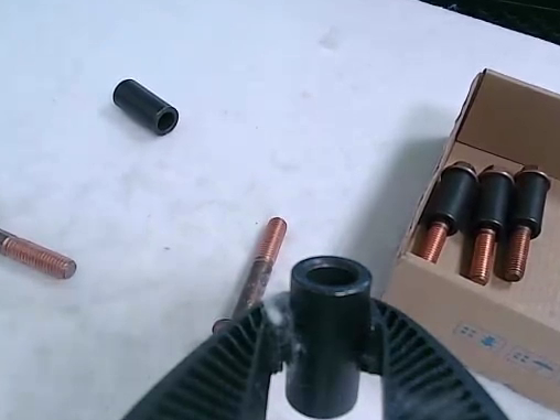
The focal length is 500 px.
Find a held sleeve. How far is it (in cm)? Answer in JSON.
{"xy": [330, 299], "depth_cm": 11.6}
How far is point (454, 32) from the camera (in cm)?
36.1
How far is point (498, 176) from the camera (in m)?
0.251
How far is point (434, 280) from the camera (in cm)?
17.8
